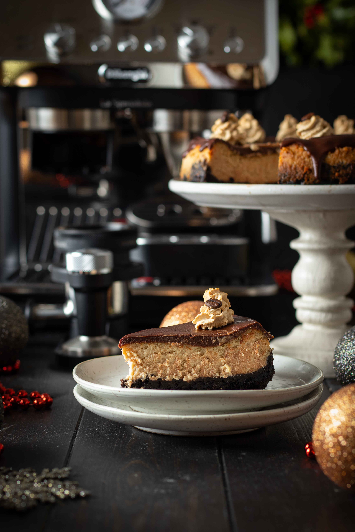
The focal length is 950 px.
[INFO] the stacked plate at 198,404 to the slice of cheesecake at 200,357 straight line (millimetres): 39
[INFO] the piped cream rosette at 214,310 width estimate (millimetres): 29
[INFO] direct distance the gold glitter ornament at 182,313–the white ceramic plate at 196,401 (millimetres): 138
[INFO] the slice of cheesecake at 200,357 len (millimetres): 106
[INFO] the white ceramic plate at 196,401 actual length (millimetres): 164
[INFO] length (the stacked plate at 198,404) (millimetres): 168
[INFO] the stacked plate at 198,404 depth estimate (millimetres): 659
